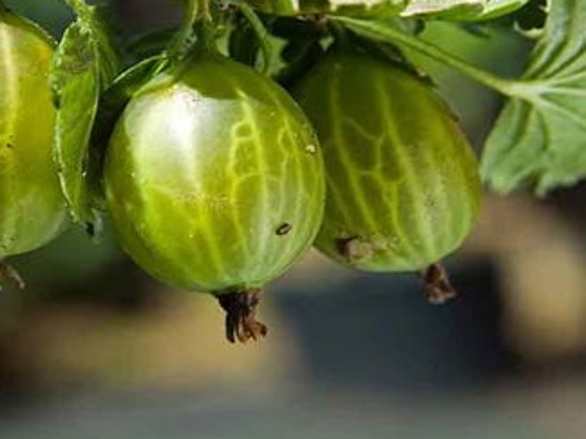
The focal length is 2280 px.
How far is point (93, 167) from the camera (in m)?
0.201
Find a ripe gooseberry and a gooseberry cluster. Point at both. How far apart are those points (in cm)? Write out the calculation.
Ripe gooseberry: at (216, 181), depth ~ 19.3 cm
Gooseberry cluster: at (178, 163), depth ~ 19.3 cm
Offset in the image plane ~ 0.4 cm
Depth offset = 19.3 - 19.3 = 0.0 cm
Straight-line distance = sqrt(offset in the image plane**2 + depth offset**2) = sqrt(0.4**2 + 0.0**2) = 0.4 cm
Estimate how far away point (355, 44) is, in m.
0.219
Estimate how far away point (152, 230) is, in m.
0.194
